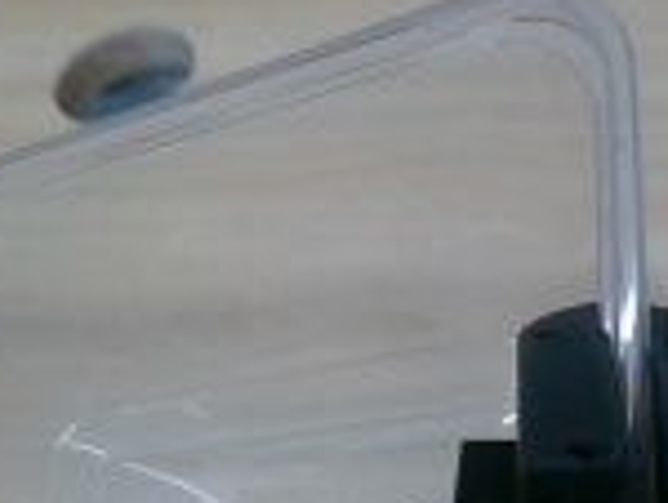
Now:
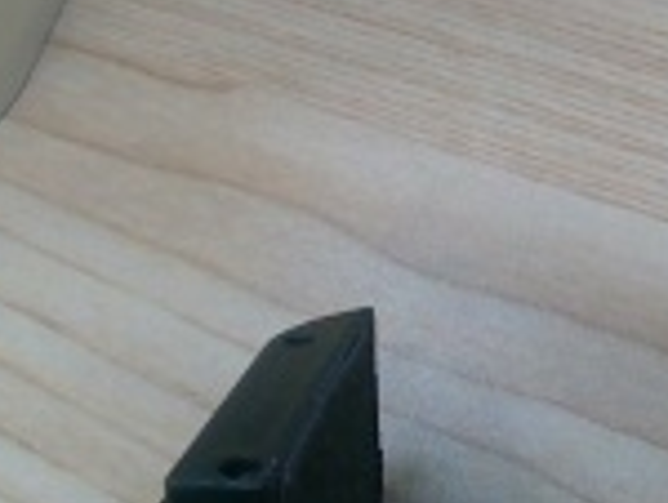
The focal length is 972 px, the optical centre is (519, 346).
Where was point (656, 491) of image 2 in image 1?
out of view
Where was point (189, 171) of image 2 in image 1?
out of view
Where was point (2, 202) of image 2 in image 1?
out of view
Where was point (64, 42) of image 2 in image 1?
out of view
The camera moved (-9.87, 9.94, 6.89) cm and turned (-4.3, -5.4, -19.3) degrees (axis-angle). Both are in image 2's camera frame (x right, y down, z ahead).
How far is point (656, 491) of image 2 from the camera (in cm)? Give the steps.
Match in image 1: out of view, so can't triangulate
Depth by eye ≈ 11.1 cm
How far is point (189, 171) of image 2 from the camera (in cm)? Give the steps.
Match in image 1: out of view, so can't triangulate
Depth by eye ≈ 13.6 cm
